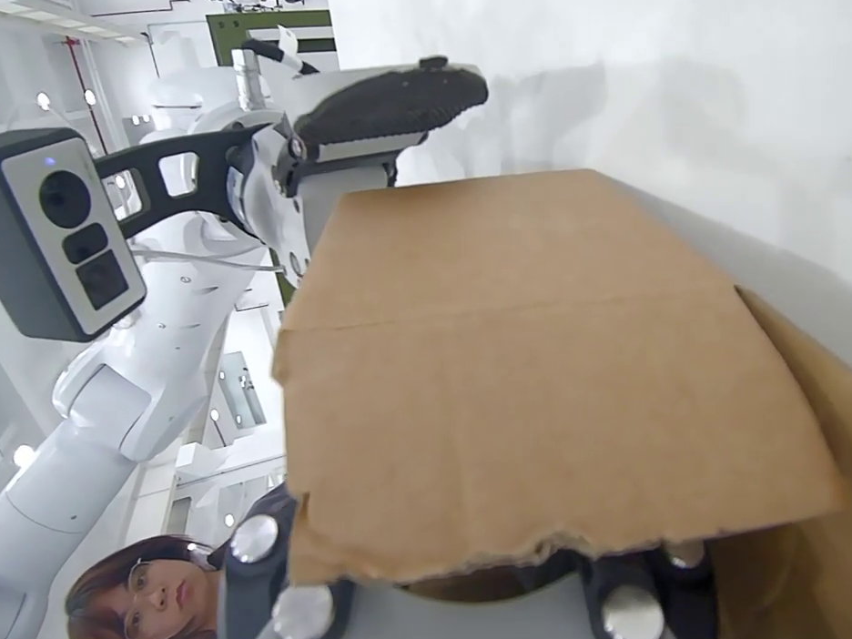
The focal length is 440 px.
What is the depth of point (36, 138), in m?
0.120
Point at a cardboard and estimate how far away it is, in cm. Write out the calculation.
Location: (511, 370)
Opposite edges: (284, 399), (770, 341)
Size in the image = √((770 - 284)² + (399 - 341)²) = 489 px
Actual size ≈ 7.6 cm
Distance = focal length × actual size / size in the image = 440 × 7.6 / 489 = 6.8 cm
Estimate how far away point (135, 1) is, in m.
4.644
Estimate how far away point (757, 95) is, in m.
0.078
